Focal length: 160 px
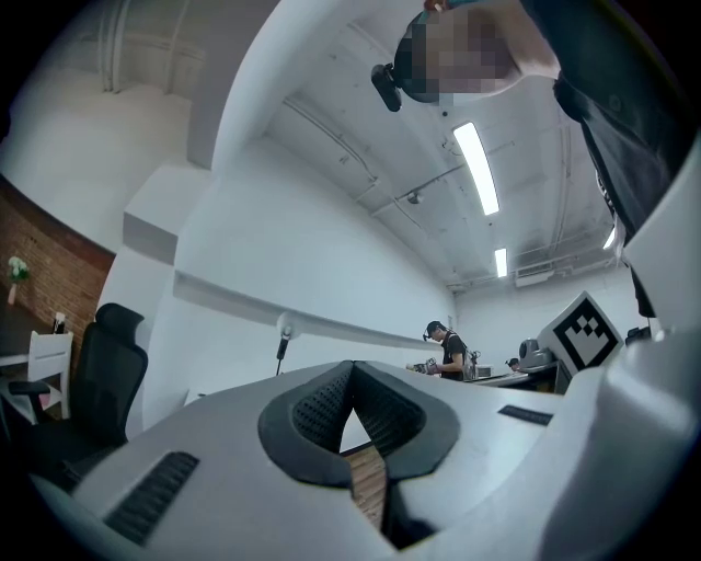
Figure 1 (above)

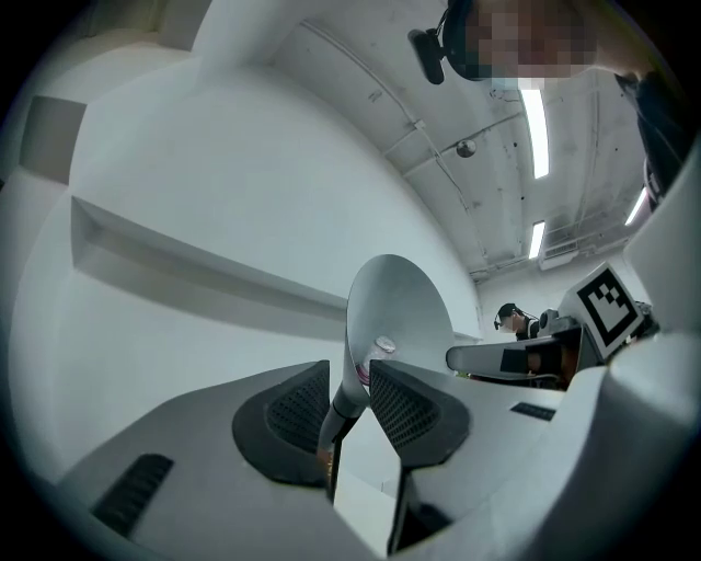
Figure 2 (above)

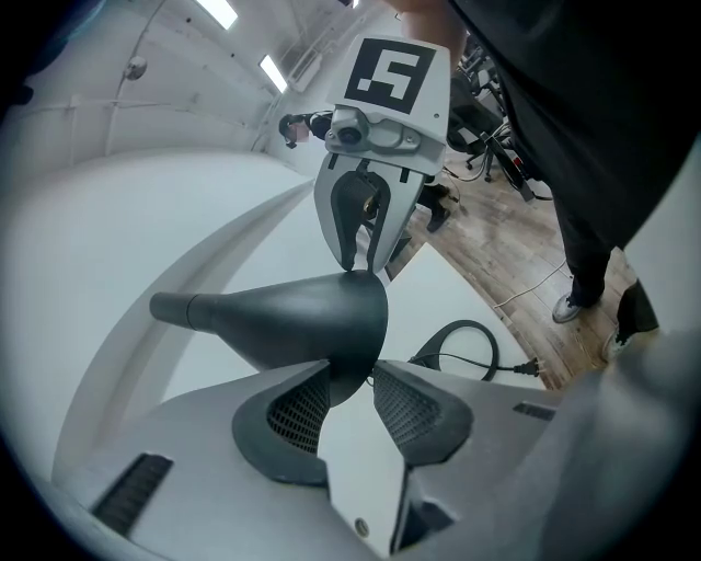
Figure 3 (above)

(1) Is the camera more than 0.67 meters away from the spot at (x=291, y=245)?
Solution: yep
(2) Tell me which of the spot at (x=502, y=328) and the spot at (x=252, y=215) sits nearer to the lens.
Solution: the spot at (x=502, y=328)
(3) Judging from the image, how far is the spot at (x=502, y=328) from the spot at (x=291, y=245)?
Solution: 1.26 meters
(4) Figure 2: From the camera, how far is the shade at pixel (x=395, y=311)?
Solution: 0.17 meters
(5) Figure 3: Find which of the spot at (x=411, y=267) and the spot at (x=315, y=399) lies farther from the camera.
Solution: the spot at (x=411, y=267)
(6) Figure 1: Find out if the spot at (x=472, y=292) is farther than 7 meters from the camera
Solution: nope
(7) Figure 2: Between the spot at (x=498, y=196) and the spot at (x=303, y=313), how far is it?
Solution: 2.99 meters
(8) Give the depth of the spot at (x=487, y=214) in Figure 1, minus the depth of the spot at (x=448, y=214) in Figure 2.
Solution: -0.44 meters
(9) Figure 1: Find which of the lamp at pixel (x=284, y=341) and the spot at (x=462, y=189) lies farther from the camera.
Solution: the spot at (x=462, y=189)
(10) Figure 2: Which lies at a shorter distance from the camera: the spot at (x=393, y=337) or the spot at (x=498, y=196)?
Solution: the spot at (x=393, y=337)
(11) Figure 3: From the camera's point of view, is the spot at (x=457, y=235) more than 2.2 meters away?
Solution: nope
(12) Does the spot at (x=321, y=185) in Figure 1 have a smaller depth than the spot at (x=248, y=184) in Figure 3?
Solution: nope
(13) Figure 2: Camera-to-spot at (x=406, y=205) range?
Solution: 1.41 meters
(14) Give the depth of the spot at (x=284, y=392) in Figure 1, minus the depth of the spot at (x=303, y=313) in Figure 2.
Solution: -0.58 meters
